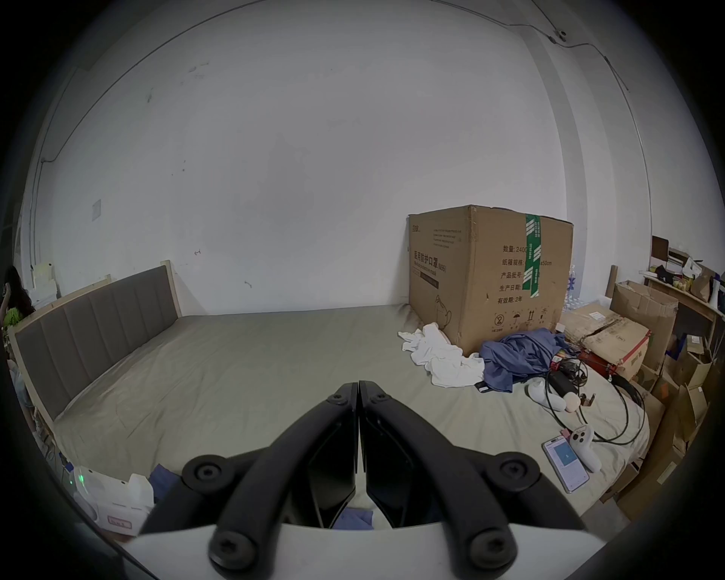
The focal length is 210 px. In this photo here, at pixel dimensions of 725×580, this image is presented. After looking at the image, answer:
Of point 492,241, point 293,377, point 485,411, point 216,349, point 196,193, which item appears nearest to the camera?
point 485,411

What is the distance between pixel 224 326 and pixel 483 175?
1683 millimetres

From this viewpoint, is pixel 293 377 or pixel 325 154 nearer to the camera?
pixel 293 377

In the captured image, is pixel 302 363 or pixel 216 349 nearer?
pixel 302 363

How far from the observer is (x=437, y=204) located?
3.536 ft

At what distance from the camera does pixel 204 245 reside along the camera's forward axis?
1.024m

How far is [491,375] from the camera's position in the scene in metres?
0.505

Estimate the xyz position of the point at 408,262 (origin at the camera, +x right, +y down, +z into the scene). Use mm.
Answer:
(250, -157, 1160)

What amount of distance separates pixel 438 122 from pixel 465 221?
871 mm

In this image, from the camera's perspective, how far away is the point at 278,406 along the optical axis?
1.564 feet

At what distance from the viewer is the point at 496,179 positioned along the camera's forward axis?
1.044 m

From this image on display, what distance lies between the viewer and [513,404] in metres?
0.415

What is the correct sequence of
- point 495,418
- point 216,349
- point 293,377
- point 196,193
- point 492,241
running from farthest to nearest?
point 196,193, point 216,349, point 293,377, point 492,241, point 495,418

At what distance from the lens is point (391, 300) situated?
3.983 ft

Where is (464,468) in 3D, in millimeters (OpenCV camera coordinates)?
(29, 50, 42)

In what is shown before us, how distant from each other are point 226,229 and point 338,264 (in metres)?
0.678

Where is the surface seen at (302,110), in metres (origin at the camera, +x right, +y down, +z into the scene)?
(-0.328, -0.979, 0.869)

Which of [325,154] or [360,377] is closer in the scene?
[360,377]

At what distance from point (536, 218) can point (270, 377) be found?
98.9 cm

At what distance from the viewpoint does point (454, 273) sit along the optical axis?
0.650m

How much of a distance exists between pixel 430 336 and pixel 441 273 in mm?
232

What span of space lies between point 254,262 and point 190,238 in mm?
473

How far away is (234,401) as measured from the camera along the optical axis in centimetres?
47.4
